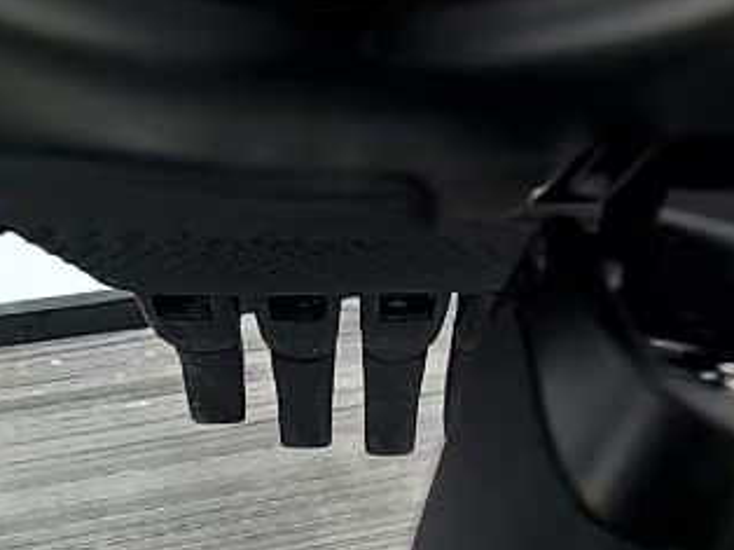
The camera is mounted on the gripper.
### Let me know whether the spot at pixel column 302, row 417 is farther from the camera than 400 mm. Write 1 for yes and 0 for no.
0

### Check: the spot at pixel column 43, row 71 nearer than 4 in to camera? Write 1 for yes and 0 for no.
1

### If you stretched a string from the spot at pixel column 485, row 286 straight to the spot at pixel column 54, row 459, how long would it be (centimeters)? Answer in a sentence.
The 3D distance between the spot at pixel column 485, row 286 and the spot at pixel column 54, row 459 comes to 52.3 cm.

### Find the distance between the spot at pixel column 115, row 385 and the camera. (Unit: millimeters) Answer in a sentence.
Relative to the camera, the spot at pixel column 115, row 385 sits at a depth of 542 mm.

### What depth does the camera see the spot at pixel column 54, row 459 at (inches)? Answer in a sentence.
The spot at pixel column 54, row 459 appears at a camera distance of 20.5 in.

